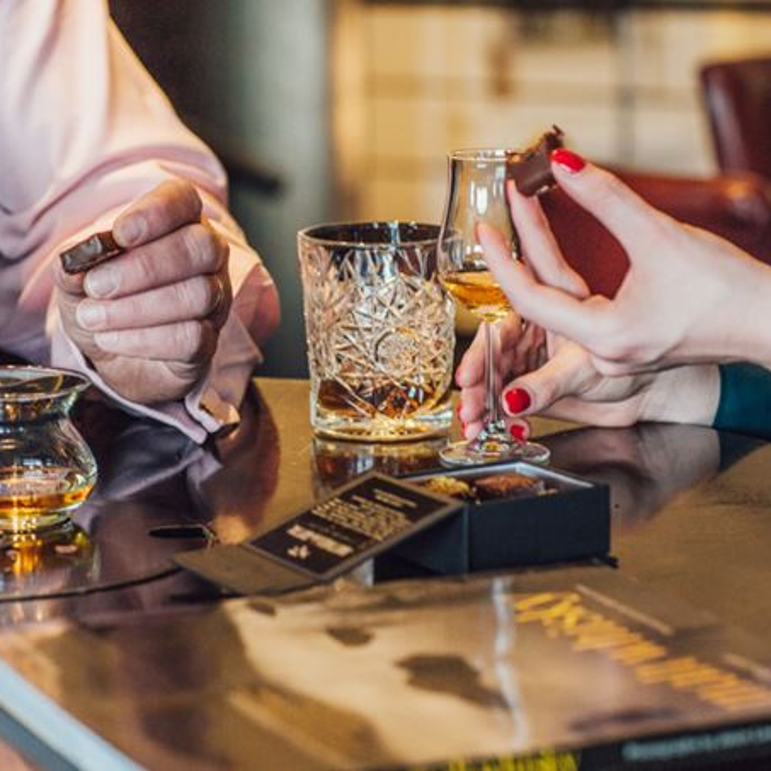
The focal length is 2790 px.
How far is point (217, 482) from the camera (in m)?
1.35
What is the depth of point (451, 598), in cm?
108.9
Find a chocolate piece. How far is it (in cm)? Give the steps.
Location: (508, 485)
Edge pixels: (474, 485), (543, 485)
Apparent span = 543 - 474 = 69 px
Physical span ≈ 3.0 cm
Depth = focal length × physical span / apparent span = 2790 × 3.0 / 69 = 121.3 cm
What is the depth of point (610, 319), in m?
1.27
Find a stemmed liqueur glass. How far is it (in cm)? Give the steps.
Location: (480, 290)
Edge pixels: (470, 150), (491, 460)
Apparent span = √((491 - 470)² + (460 - 150)²) = 311 px
Physical span ≈ 15.1 cm
Depth = focal length × physical span / apparent span = 2790 × 15.1 / 311 = 135.5 cm
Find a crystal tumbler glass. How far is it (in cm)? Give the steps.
Location: (376, 331)
Edge pixels: (363, 223), (388, 439)
Apparent span = √((388 - 363)² + (439 - 223)²) = 217 px
Physical span ≈ 11.1 cm
Depth = focal length × physical span / apparent span = 2790 × 11.1 / 217 = 142.7 cm
